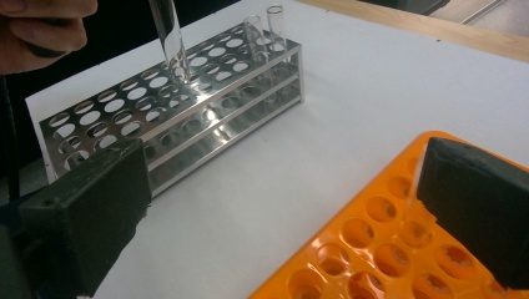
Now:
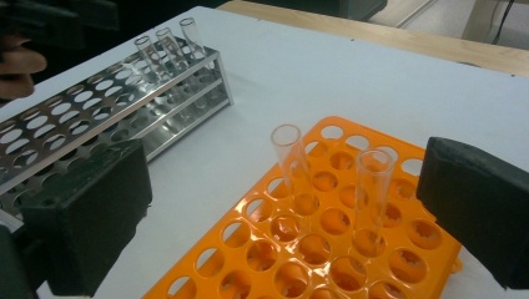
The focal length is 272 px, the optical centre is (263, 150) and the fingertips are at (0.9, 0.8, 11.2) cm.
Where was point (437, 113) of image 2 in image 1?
out of view
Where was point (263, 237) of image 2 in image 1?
[356, 271]
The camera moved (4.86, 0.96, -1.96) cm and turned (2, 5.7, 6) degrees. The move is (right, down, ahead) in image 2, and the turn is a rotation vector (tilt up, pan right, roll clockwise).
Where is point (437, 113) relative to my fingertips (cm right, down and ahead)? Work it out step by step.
Match in image 1: out of view, so can't triangulate
Estimated depth ≈ 28.2 cm
Right of the camera ≈ 18.2 cm
Down from the camera ≈ -3.8 cm
Offset = (right, down, depth) - fingertips = (18.2, -3.8, 28.2) - (0.9, 0.8, 11.2) = (17.3, -4.6, 17.0) cm
Is that point where the fingertips would close? no
